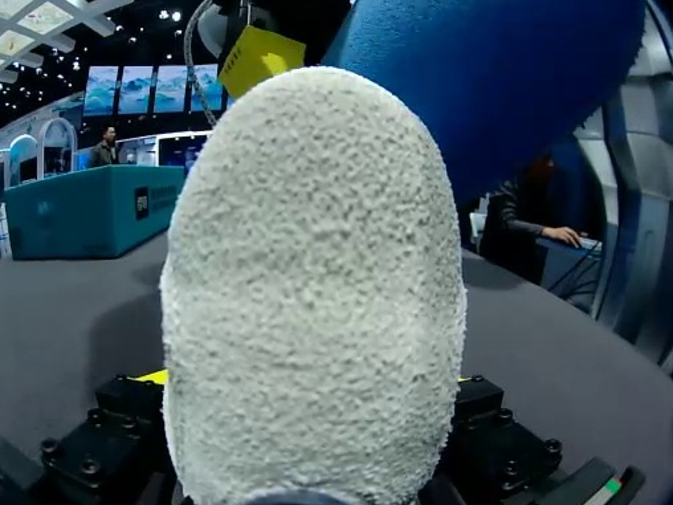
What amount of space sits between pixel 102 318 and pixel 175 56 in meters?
5.715

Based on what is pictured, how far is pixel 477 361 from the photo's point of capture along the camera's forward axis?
0.174m

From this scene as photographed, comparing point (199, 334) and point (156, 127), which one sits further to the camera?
point (156, 127)

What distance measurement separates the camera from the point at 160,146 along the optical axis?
4004mm

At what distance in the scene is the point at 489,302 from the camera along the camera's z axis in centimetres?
27.7

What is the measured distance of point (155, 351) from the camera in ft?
0.507

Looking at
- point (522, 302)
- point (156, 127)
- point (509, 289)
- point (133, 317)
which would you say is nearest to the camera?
point (133, 317)

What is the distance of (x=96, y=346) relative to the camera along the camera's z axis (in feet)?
0.461

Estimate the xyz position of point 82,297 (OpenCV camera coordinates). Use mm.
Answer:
(-265, 45, 202)

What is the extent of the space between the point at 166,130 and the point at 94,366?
17.622ft

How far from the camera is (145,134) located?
12.785ft

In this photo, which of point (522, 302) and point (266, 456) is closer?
point (266, 456)

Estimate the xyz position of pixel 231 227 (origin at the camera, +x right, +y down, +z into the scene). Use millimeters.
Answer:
(-18, -4, 45)

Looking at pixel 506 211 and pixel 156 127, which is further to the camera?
pixel 156 127

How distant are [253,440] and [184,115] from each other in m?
5.478

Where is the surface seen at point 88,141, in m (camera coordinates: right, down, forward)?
(-4.601, -2.213, 3.410)

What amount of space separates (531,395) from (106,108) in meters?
6.133

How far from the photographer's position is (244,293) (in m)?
0.044

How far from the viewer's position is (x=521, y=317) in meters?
0.242

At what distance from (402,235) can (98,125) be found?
19.858 ft

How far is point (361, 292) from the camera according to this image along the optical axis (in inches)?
1.80

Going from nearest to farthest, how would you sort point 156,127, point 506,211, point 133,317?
point 133,317 → point 506,211 → point 156,127

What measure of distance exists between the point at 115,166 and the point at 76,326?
10.17 inches
